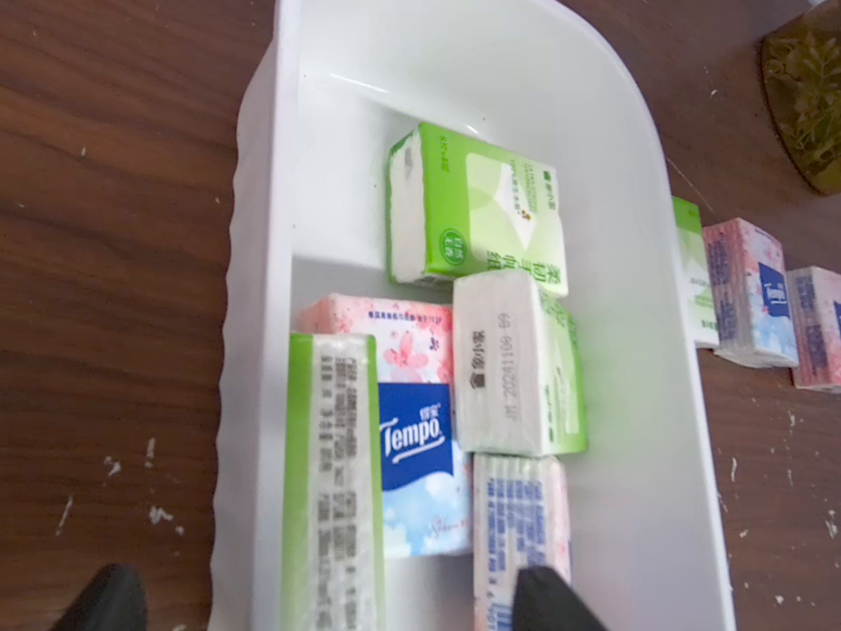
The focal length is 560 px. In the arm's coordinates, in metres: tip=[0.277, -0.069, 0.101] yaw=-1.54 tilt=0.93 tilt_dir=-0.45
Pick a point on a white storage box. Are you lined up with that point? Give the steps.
White storage box: pixel (410, 32)
Where the gripper would land if lowered vertically: (271, 554)
Offset right in the image ~ 0.056 m
Offset up in the image ~ 0.156 m
Image right, in the arm's axes = (cos(yaw), sin(yaw)) = (cos(-1.54), sin(-1.54)) = (0.031, -1.000)
Image up, in the arm's axes = (-sin(yaw), cos(yaw)) = (1.000, 0.031)
Move = offset right * image right + offset up * image up = 0.056 * (0.031, -1.000) + 0.156 * (1.000, 0.031) = (0.158, -0.051) m
Goal = tip + move = (0.277, -0.069) + (0.158, -0.051) = (0.435, -0.120) m
Length of the move = sqrt(0.158**2 + (-0.051)**2) = 0.166 m
Lined up (within 0.02 m)? 0.166 >= 0.02, so no
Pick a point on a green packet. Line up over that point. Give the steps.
Green packet: pixel (471, 201)
Where the gripper would land if lowered vertically: (271, 554)
Offset right in the image ~ 0.084 m
Offset up in the image ~ 0.100 m
Image right, in the arm's axes = (cos(yaw), sin(yaw)) = (cos(-1.54), sin(-1.54)) = (0.031, -1.000)
Image up, in the arm's axes = (-sin(yaw), cos(yaw)) = (1.000, 0.031)
Move = offset right * image right + offset up * image up = 0.084 * (0.031, -1.000) + 0.100 * (1.000, 0.031) = (0.103, -0.081) m
Goal = tip + move = (0.277, -0.069) + (0.103, -0.081) = (0.380, -0.150) m
Length of the move = sqrt(0.103**2 + (-0.081)**2) = 0.131 m
Lined up before moving (within 0.02 m)? 0.131 >= 0.02, so no
